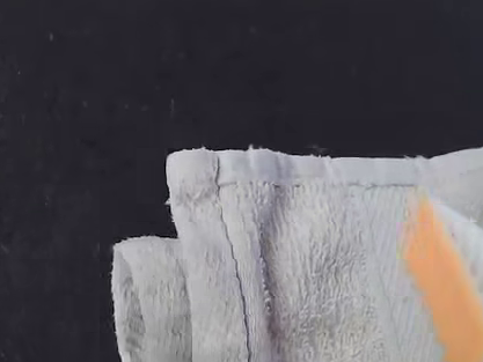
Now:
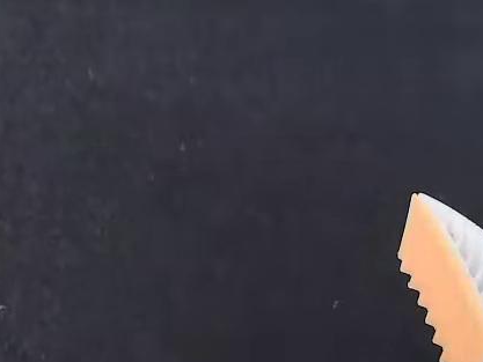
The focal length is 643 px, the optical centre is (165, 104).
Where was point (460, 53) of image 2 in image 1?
out of view
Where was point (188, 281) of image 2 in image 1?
[59, 181]
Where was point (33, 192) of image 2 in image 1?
out of view
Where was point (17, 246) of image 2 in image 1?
out of view
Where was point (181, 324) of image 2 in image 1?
[53, 229]
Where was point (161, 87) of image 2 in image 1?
out of view
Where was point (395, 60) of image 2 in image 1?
out of view
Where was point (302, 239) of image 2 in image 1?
[189, 129]
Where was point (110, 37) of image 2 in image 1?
out of view
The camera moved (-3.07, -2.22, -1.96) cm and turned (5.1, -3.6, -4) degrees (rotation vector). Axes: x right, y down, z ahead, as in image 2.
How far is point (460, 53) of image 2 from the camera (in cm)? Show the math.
Match in image 1: out of view, so can't triangulate
Depth ~ 28.0 cm
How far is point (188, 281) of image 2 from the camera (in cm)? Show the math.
Match in image 1: (59, 181)
Lens distortion: too large to triangulate
Depth ~ 21.5 cm
